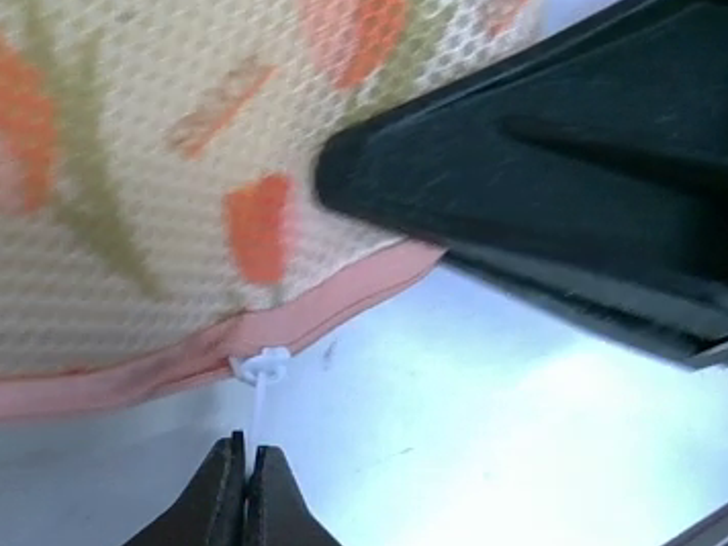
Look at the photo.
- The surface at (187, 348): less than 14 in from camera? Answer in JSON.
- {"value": true}
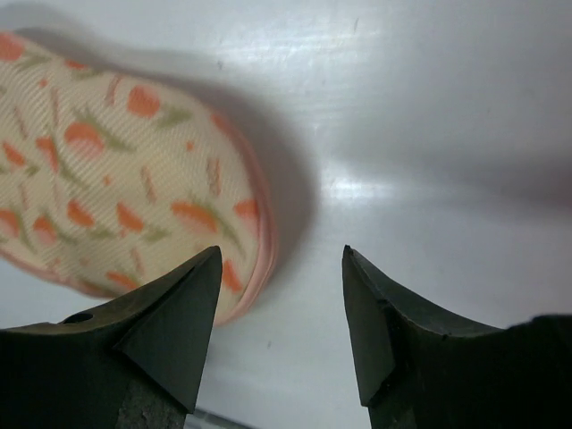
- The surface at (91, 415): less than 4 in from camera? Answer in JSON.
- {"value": true}
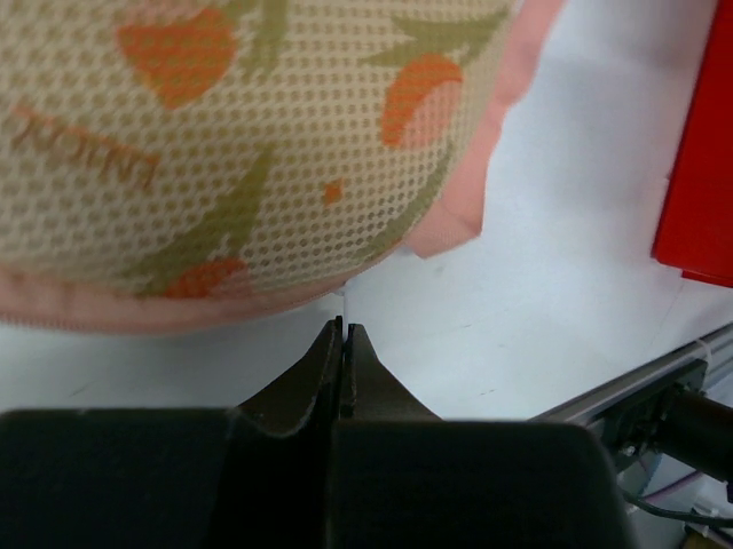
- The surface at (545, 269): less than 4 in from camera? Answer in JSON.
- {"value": false}
